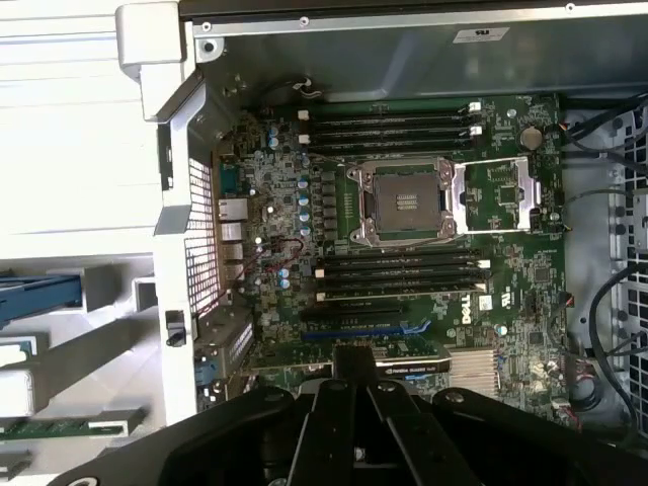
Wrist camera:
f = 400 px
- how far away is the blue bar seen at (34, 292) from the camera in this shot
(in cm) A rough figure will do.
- 29 centimetres
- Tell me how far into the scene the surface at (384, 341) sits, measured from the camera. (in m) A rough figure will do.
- 0.33 metres
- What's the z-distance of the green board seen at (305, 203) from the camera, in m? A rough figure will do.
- 0.35 metres
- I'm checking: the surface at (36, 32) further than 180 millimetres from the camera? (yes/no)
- Yes
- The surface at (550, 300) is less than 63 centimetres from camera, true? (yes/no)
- Yes
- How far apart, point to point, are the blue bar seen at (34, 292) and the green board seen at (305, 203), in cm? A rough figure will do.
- 21 centimetres
